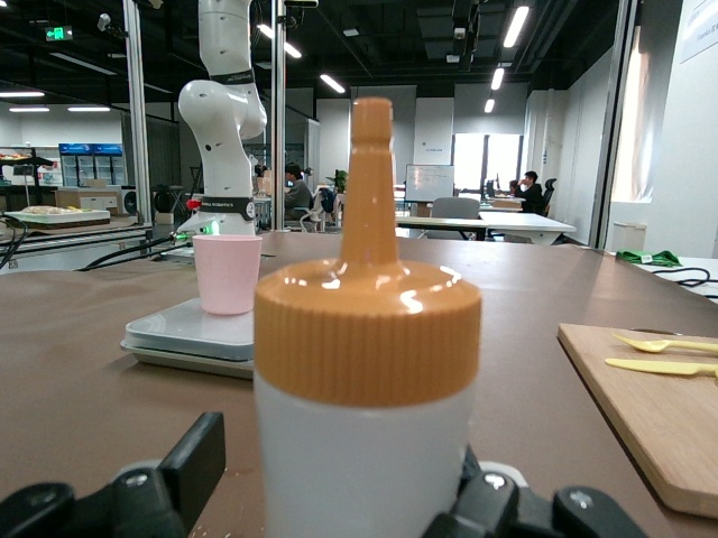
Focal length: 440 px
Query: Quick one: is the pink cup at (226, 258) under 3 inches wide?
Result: Yes.
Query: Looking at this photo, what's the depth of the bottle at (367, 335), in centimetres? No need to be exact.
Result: Approximately 8 centimetres.
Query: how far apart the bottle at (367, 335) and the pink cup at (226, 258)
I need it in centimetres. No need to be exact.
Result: Approximately 40 centimetres.
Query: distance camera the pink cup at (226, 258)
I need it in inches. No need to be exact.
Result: Approximately 18 inches.
